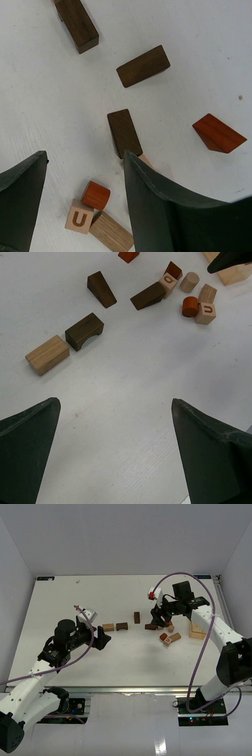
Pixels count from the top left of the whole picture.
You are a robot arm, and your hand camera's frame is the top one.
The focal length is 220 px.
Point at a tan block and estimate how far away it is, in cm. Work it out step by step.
Position in the image: (111, 234)
Opposite edges: (103, 244), (119, 224)
Size in the image = sqrt((119 - 103)**2 + (244 - 224)**2) = 26 px
Physical size ~ 3.3 cm
Depth = focal length * physical size / size in the image = 220 * 3.3 / 26 = 27.9 cm
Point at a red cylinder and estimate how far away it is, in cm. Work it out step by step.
Position in the image: (96, 195)
Opposite edges: (84, 190), (107, 201)
Size in the image = sqrt((107 - 84)**2 + (201 - 190)**2) = 25 px
Physical size ~ 3.2 cm
Depth = focal length * physical size / size in the image = 220 * 3.2 / 25 = 28.2 cm
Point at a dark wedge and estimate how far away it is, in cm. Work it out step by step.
Position in the image: (144, 66)
Opposite edges: (120, 78), (166, 55)
Size in the image = sqrt((166 - 120)**2 + (78 - 55)**2) = 51 px
Physical size ~ 6.4 cm
Depth = focal length * physical size / size in the image = 220 * 6.4 / 51 = 27.6 cm
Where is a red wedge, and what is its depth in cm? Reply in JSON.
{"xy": [218, 134], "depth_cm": 27.3}
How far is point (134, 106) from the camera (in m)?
0.30
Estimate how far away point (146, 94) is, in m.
0.30
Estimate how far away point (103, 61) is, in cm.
29.5
